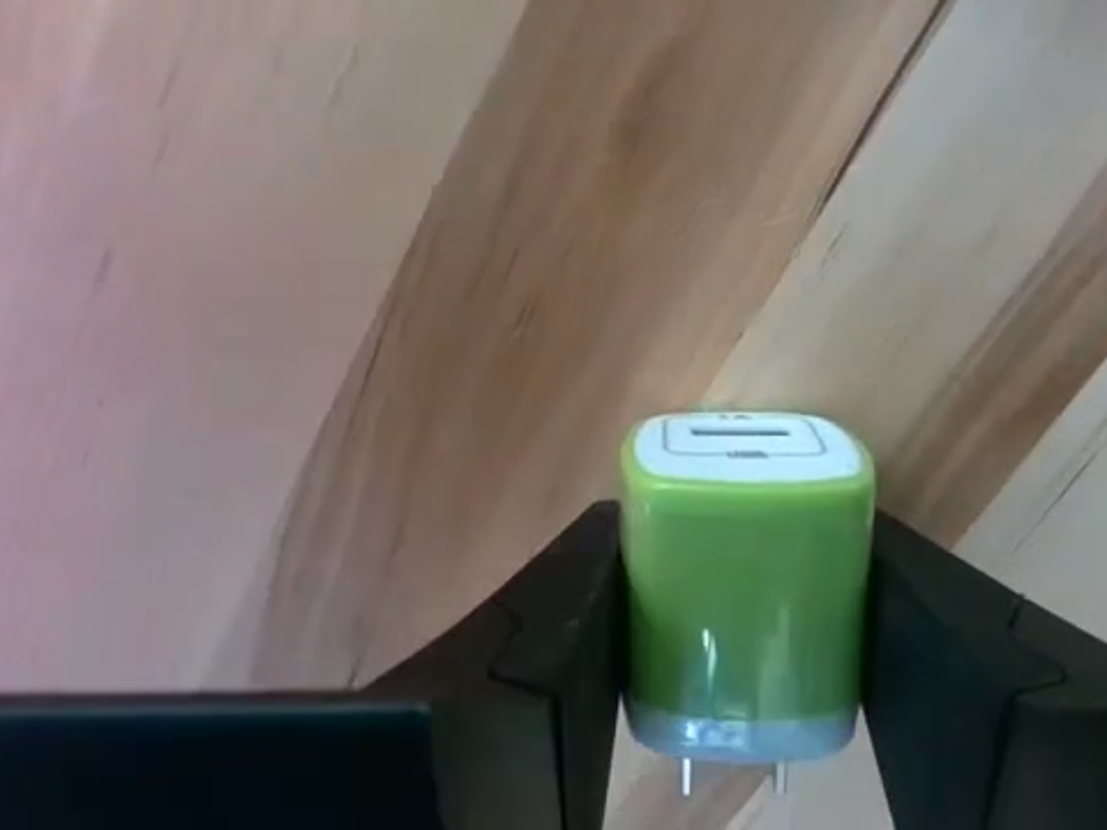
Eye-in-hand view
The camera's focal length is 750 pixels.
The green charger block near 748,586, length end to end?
41 millimeters
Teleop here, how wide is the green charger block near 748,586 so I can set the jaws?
27 millimeters
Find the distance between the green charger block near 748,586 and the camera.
82 millimeters
